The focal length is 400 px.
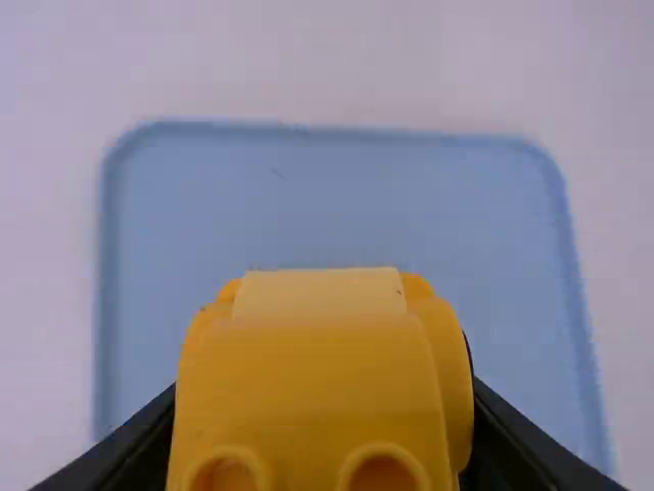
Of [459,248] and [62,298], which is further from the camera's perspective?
[459,248]

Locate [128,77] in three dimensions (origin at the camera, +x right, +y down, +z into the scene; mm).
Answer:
(-110, -95, 218)

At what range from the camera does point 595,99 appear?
300 mm

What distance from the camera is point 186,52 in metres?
0.228

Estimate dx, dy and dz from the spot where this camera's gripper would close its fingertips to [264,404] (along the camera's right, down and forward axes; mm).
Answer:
(-11, -10, -30)

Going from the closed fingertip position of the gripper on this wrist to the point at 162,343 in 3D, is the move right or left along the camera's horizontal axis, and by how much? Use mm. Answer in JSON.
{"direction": "left", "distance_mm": 82}

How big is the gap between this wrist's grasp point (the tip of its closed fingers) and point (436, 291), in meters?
0.157

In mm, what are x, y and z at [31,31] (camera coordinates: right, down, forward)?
(-156, -115, 209)

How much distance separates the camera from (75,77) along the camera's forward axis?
0.691 feet

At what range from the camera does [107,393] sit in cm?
18.9

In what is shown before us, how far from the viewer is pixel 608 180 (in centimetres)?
28.9

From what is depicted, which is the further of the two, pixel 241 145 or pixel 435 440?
pixel 241 145

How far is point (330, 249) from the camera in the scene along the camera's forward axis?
0.743 ft

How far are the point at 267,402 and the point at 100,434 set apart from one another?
167 millimetres

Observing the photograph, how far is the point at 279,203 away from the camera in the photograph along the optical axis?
0.223m

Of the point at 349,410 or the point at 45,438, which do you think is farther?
the point at 45,438

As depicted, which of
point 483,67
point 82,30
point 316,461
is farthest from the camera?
point 483,67

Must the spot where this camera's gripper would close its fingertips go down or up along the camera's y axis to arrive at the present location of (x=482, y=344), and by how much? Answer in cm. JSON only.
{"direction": "down", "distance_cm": 2.2}

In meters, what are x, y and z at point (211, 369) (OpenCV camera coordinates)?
(-0.020, 0.020, 0.067)

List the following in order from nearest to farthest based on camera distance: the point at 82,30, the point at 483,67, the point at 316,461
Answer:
the point at 316,461 → the point at 82,30 → the point at 483,67

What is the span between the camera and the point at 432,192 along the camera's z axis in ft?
0.816

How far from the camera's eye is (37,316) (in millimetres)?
189

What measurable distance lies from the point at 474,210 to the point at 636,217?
137mm

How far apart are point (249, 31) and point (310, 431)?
0.242 meters

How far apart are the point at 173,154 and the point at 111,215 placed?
44 mm

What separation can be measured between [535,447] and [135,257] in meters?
0.192

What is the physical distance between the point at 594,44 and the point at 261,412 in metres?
0.377
